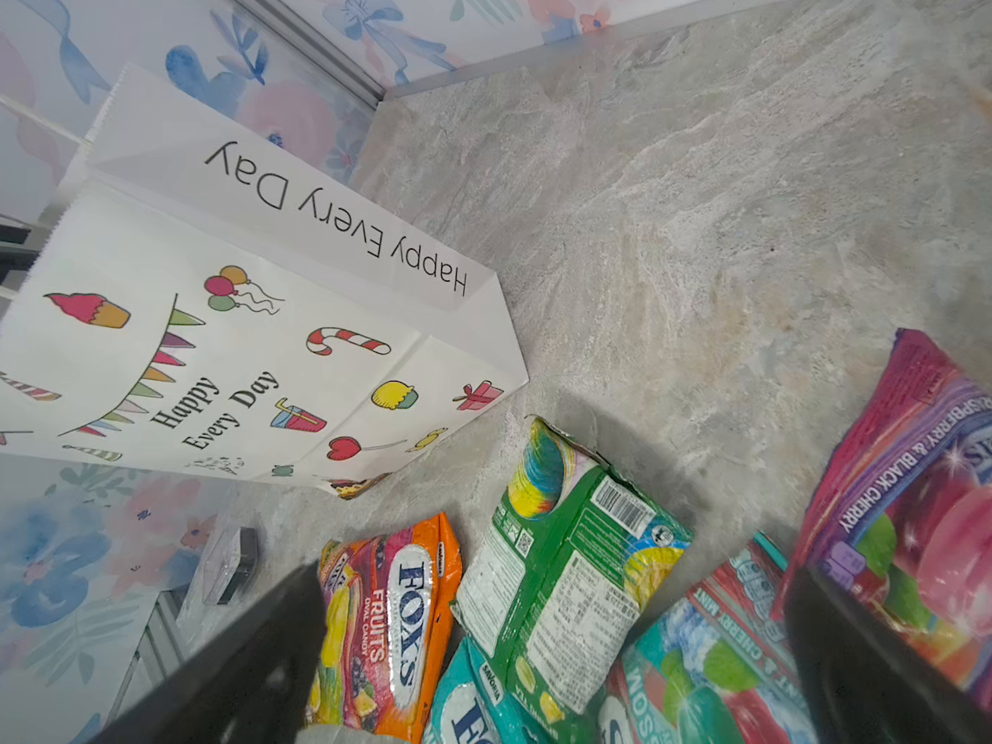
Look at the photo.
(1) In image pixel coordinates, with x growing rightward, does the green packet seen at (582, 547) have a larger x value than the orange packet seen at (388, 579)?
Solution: yes
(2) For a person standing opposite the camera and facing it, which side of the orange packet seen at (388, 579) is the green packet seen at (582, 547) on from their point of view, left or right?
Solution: left
